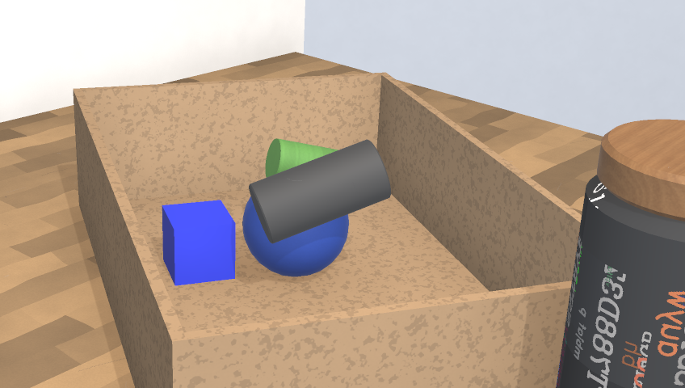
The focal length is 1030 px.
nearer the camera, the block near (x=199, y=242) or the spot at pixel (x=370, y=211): block near (x=199, y=242)
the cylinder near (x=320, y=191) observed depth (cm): 49.7
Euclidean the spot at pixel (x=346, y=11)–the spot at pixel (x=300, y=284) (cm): 261.6
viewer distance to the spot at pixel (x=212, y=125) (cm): 64.4
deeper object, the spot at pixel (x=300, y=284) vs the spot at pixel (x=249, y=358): spot at pixel (x=300, y=284)
